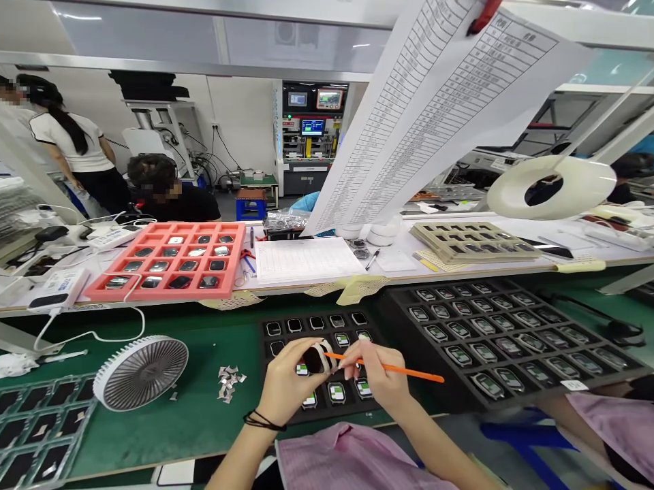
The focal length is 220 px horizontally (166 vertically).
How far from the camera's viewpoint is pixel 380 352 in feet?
0.899

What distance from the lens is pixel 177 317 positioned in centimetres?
62.1

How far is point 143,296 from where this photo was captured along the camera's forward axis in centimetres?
42.7

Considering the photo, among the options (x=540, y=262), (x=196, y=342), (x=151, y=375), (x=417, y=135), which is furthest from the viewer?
(x=540, y=262)

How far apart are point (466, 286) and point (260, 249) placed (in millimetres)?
694

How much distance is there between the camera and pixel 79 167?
4.506 feet

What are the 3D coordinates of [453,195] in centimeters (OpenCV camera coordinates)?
(78.3, -41.2, 152.3)

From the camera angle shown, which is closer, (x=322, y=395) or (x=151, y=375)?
(x=151, y=375)

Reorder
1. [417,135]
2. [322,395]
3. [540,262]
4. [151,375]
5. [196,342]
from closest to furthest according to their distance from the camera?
[417,135] < [151,375] < [322,395] < [196,342] < [540,262]

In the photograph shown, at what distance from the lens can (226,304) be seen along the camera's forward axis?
555mm

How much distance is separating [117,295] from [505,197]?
815 millimetres

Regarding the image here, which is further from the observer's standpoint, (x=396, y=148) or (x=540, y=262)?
(x=540, y=262)

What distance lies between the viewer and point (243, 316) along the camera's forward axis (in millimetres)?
660

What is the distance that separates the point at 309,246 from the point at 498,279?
2.205 feet

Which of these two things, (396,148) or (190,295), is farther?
(190,295)

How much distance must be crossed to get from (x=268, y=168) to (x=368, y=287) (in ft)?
9.684

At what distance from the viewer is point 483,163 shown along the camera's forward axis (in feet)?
4.258

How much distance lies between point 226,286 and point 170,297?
12.8 centimetres

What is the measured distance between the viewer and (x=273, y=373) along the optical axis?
0.926 ft

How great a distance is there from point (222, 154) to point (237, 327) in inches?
127.13

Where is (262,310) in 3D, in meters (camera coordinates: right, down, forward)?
(-0.214, 0.284, 0.683)

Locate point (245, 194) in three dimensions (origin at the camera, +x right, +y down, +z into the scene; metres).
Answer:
(-0.911, -0.743, 2.311)

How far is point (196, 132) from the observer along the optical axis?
2.495 meters
